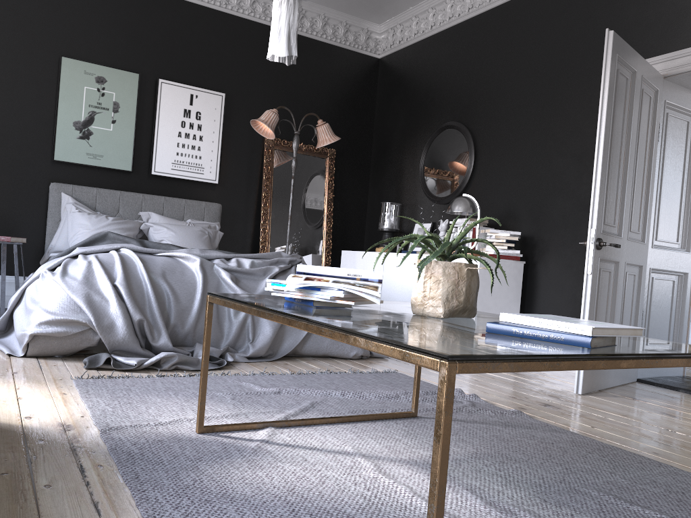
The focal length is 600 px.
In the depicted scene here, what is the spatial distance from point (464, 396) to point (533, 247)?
2.59m

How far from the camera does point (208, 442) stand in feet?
7.41

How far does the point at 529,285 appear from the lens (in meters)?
5.60

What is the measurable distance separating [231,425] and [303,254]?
5124 millimetres

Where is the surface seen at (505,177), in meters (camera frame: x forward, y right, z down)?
(5.96, 1.59, -0.93)

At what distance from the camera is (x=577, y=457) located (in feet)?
8.08

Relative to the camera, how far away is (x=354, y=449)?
2315mm

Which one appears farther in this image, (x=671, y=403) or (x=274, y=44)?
(x=671, y=403)

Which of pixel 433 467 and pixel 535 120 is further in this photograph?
pixel 535 120

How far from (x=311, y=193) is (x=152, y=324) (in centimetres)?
406

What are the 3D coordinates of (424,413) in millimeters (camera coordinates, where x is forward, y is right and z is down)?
(2998, 394, 716)

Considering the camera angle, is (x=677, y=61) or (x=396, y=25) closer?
(x=677, y=61)

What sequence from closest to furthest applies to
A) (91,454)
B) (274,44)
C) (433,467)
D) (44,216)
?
(433,467), (91,454), (274,44), (44,216)

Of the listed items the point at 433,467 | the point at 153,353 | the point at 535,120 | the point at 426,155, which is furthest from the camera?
the point at 426,155

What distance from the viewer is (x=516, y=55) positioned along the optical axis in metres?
5.93

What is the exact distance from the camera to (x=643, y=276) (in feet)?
15.0

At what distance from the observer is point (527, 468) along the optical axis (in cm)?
227

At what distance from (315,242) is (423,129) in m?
1.92

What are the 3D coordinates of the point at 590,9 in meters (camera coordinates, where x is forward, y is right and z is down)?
(5.22, 2.14, -2.28)

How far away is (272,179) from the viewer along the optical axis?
286 inches

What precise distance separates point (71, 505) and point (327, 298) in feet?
3.09

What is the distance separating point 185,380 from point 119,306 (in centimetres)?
74

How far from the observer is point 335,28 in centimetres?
766
